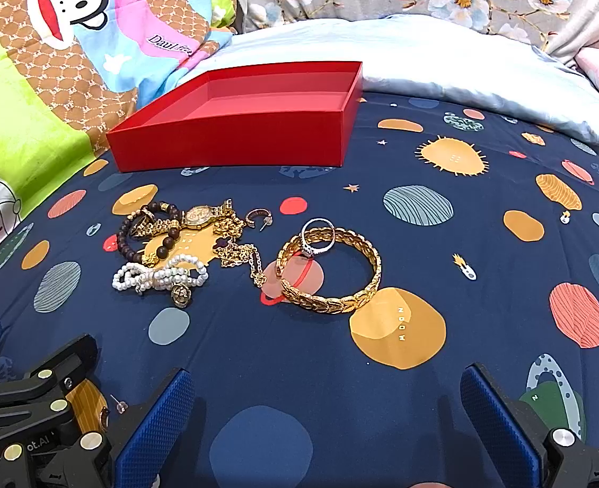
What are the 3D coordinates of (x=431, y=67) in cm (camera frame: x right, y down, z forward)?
(21.1, -30.4, 46.3)

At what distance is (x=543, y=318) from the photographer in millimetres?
138

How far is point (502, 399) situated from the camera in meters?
0.075

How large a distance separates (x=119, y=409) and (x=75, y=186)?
0.300 meters

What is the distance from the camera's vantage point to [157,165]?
0.987 feet

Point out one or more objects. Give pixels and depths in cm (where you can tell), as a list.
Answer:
- dark bead bracelet [135, 245]
- gold watch [200, 215]: 22.5 cm
- gold bangle [329, 271]
- white pearl bracelet [157, 277]
- empty red tray [232, 139]: 26.6 cm
- small earring stud [120, 404]

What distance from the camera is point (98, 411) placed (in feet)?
0.405

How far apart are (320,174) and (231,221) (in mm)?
81

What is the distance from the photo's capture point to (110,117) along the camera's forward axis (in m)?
0.408

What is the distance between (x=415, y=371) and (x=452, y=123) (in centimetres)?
32.4

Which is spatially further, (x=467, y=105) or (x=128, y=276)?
(x=467, y=105)

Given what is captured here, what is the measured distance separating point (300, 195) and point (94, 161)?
0.319m

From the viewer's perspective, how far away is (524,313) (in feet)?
0.466

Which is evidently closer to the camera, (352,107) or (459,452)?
(459,452)

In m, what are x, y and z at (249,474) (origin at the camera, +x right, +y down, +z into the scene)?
(-0.021, 0.087, 0.102)

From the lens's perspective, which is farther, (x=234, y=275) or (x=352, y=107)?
(x=352, y=107)

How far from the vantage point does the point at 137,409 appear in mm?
79

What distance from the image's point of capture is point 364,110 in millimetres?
374
